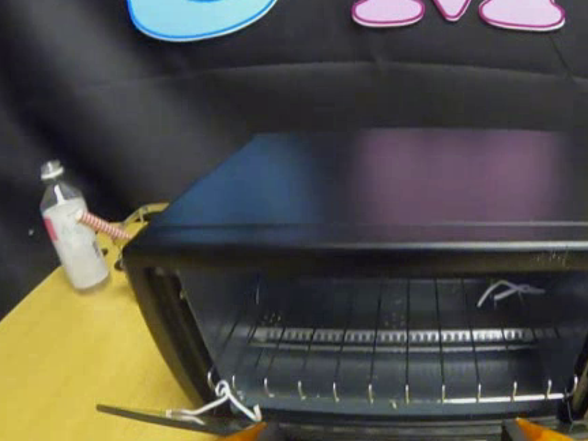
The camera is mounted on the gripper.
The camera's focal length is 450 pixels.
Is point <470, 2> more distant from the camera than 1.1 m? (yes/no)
No
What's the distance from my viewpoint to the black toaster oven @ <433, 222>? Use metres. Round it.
Around 0.21 m
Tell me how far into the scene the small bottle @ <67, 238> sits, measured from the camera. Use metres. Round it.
Around 0.52 m
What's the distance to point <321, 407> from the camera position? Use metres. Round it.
Around 0.28 m
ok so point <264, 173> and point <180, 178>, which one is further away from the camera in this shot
Point <180, 178>
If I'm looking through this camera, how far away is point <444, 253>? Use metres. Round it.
Around 0.18 m
